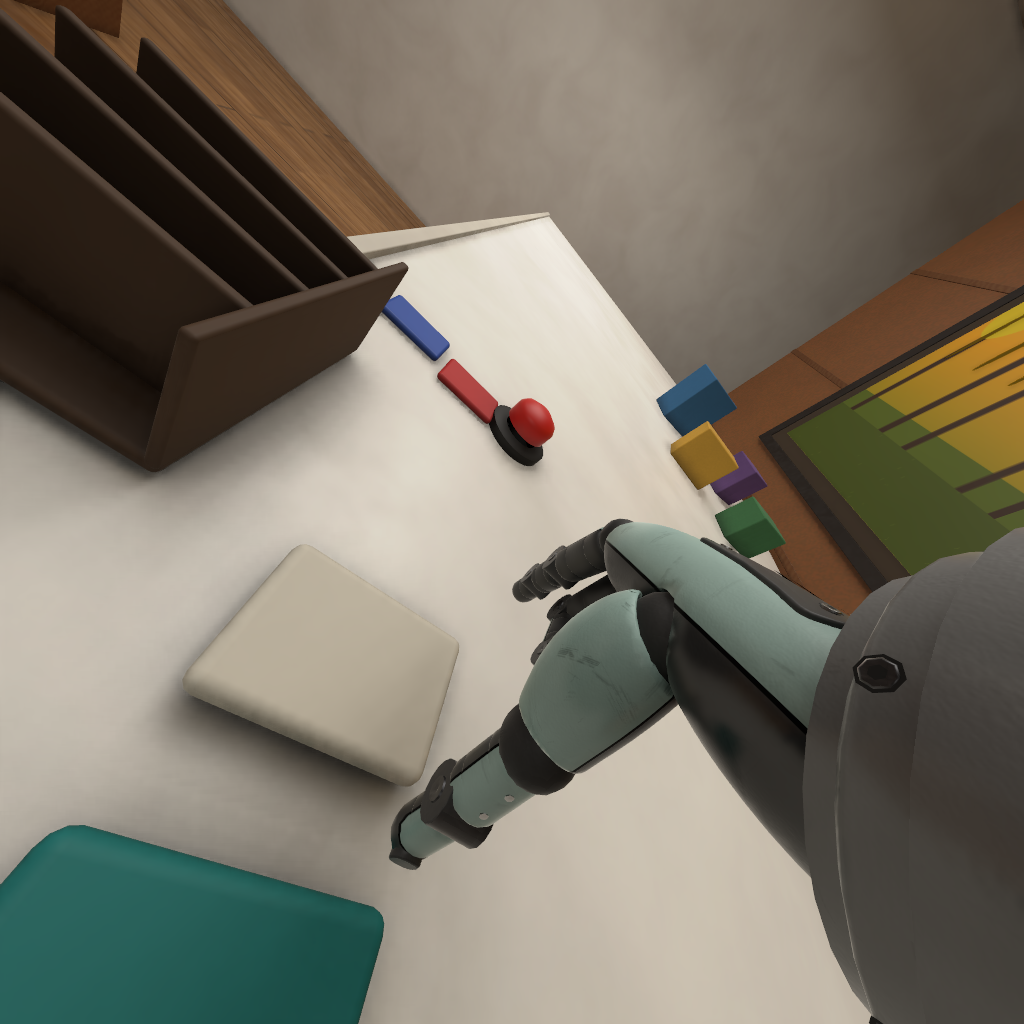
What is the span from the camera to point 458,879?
167 mm

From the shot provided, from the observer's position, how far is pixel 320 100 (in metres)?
2.969

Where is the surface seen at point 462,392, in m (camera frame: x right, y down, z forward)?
(-0.050, -0.120, 0.375)

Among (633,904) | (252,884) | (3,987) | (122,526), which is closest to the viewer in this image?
(3,987)

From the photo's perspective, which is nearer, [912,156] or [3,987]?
[3,987]

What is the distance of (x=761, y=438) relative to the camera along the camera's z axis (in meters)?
2.054

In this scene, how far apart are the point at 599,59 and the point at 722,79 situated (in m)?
0.863

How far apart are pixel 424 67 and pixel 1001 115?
3.981m

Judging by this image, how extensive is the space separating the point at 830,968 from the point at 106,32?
3556 mm

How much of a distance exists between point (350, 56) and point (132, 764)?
453.3 centimetres

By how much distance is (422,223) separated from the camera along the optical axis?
3.355m

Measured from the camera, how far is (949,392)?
1.461 m

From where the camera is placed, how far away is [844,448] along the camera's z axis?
1.641m

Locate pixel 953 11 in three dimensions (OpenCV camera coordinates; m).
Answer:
(2.694, -3.054, 2.273)

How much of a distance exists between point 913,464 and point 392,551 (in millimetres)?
1966

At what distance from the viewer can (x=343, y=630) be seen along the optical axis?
0.539 feet

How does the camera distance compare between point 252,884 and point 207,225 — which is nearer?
point 252,884

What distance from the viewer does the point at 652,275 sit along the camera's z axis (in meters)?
3.338

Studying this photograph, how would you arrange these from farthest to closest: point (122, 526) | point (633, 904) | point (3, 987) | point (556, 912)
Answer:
point (633, 904) > point (556, 912) > point (122, 526) > point (3, 987)

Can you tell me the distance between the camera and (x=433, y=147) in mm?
3037

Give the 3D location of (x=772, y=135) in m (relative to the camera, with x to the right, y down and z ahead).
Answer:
(1.890, -2.732, 2.704)

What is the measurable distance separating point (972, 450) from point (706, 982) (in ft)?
6.129
